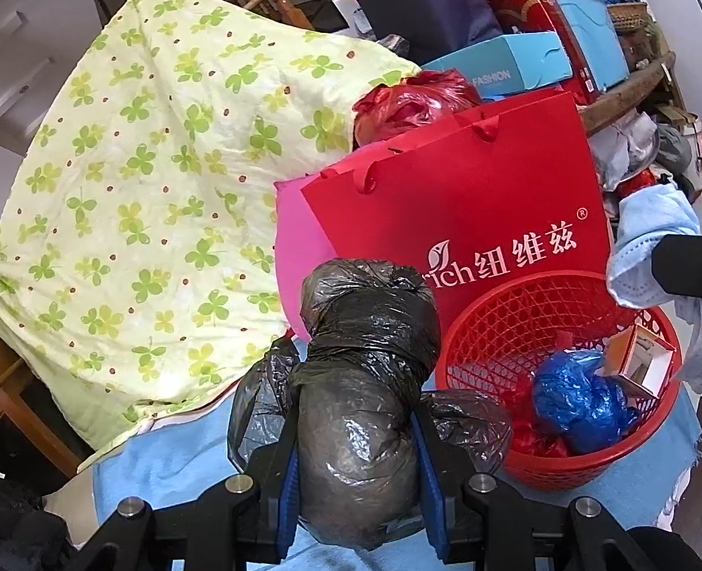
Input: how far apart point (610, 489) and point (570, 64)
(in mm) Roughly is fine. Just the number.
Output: 796
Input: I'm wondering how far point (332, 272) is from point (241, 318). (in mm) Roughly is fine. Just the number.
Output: 908
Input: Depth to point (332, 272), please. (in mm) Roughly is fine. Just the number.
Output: 153
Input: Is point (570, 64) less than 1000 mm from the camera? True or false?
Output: True
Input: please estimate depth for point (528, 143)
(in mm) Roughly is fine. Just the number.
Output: 306
